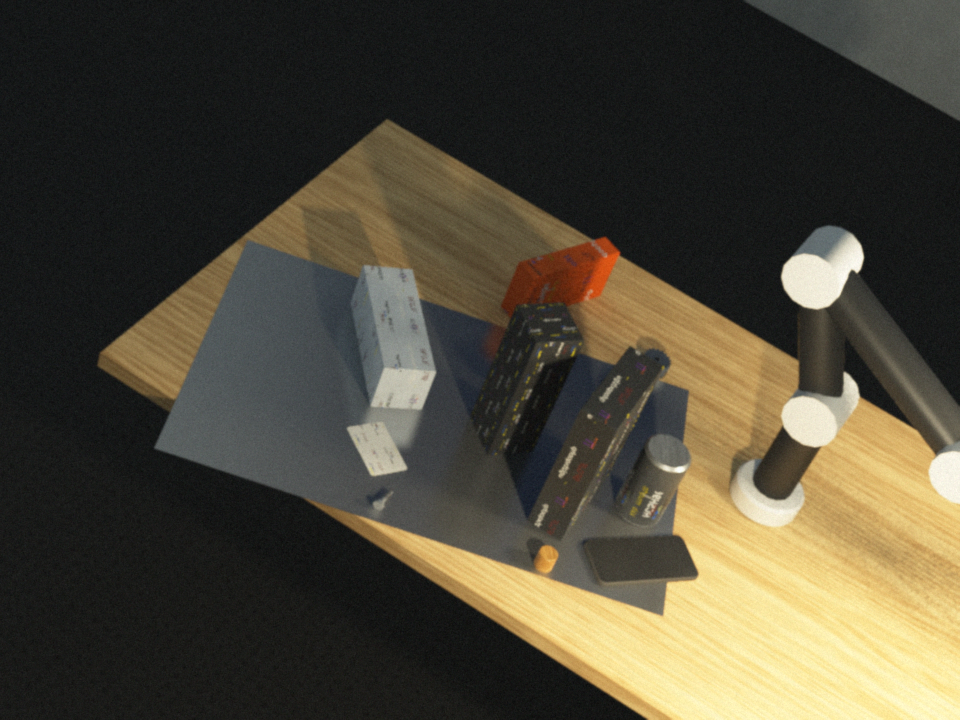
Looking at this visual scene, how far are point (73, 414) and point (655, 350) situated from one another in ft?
3.68

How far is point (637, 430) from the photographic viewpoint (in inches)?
95.71

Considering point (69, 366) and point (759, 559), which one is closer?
point (759, 559)

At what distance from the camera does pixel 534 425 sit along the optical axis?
7.531ft

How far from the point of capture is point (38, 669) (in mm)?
2663

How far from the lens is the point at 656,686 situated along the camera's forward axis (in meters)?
2.11

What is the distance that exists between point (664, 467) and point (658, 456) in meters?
0.02

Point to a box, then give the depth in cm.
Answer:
(392,338), 230.5 cm

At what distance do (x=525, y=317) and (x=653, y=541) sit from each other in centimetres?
35.4

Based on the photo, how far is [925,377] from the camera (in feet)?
6.94

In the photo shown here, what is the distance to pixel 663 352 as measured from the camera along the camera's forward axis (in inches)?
101.17

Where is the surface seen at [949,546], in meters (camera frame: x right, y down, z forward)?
(0.676, 0.269, 2.449)

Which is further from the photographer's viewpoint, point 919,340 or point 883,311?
point 919,340

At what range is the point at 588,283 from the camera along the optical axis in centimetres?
256.9

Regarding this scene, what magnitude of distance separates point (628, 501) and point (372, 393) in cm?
37.5

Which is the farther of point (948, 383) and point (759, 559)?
point (948, 383)

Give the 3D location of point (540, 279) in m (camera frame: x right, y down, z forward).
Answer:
(0.088, -0.117, 2.471)

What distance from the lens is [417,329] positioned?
2332 millimetres
